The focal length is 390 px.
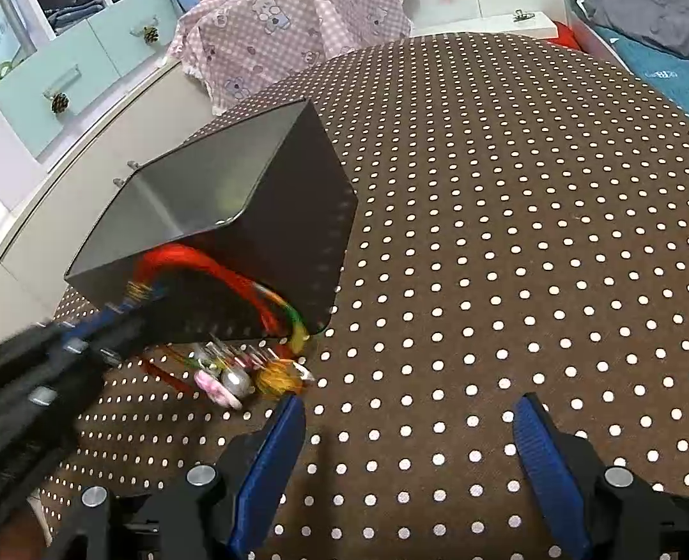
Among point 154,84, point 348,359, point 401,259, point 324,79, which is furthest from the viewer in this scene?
point 154,84

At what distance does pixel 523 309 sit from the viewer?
0.14 m

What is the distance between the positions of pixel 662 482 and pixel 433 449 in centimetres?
7.8

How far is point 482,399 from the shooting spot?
12.4 centimetres

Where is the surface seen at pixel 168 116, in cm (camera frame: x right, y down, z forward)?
(-51.4, -46.0, 97.7)

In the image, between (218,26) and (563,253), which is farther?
(218,26)

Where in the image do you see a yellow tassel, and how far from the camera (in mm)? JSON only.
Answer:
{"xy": [275, 378], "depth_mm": 156}

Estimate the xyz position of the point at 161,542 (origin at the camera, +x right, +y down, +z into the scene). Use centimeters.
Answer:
(-3.6, 4.7, 5.6)

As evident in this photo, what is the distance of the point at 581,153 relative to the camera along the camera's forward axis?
0.587 feet

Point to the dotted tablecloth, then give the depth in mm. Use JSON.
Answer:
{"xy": [537, 265], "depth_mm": 148}

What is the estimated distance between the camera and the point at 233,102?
1152 mm

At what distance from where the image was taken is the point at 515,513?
0.313ft

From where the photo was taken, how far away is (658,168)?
15.2 centimetres

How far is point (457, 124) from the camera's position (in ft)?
0.78

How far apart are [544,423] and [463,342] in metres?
0.05

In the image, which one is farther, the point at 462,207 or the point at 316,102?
the point at 316,102

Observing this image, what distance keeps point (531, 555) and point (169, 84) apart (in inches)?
48.72

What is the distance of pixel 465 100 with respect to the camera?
255 millimetres

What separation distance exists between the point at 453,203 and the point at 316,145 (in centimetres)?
7.4
